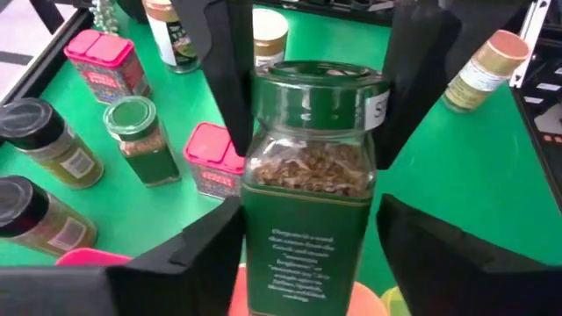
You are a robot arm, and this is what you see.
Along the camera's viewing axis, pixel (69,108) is 37.9 centimeters out.
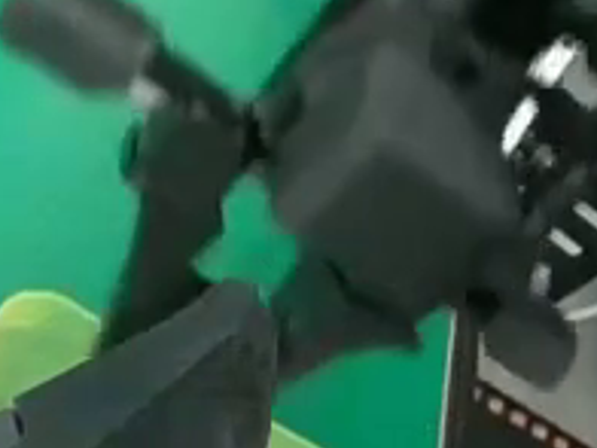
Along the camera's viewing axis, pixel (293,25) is 71.5 centimeters out.
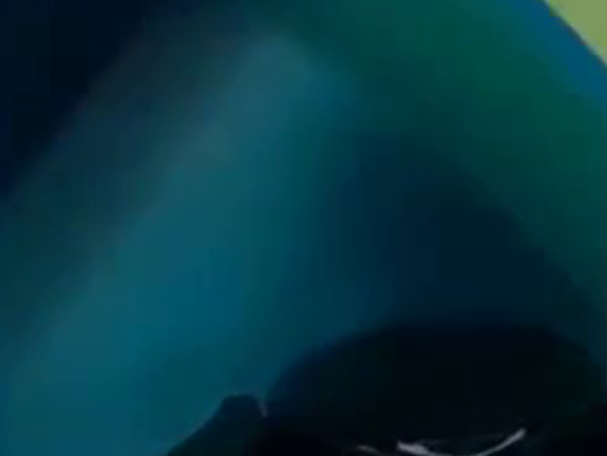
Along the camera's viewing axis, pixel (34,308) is 12.2 centimeters out.
